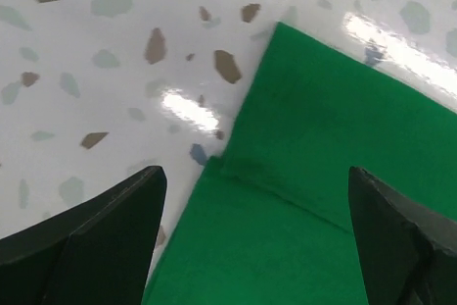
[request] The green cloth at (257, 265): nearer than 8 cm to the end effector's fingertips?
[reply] No
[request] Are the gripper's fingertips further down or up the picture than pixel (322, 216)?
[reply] Up
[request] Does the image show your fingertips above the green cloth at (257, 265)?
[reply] Yes
